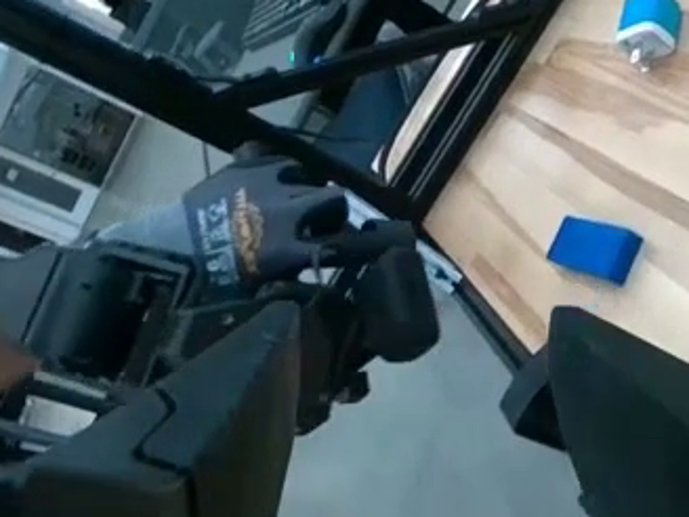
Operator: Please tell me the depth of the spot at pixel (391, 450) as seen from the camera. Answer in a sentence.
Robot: In this image, the depth of the spot at pixel (391, 450) is roughly 2.028 metres.
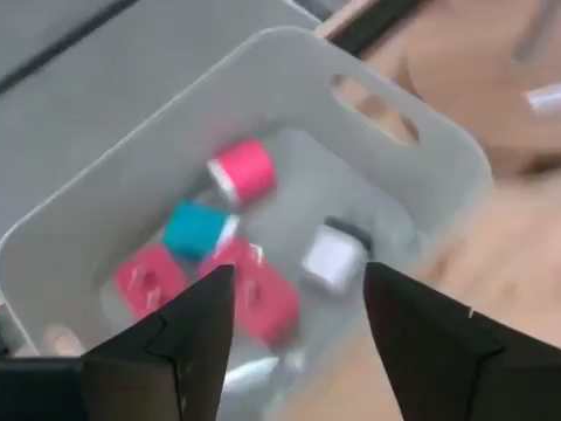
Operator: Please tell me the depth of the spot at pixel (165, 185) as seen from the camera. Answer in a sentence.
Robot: In this image, the depth of the spot at pixel (165, 185) is roughly 0.227 metres.
